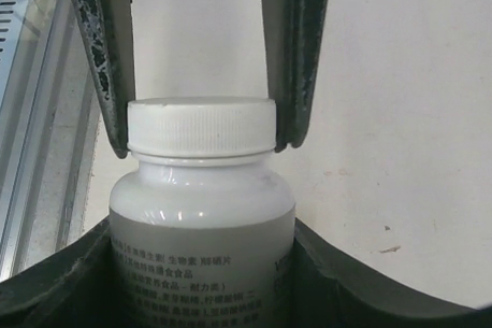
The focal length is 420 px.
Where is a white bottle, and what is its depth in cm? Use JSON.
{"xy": [202, 218], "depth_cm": 9.3}
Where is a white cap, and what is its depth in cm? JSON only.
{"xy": [167, 127], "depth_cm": 9.5}
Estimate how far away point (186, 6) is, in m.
0.40
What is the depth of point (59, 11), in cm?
40.1
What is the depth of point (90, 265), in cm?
9.7
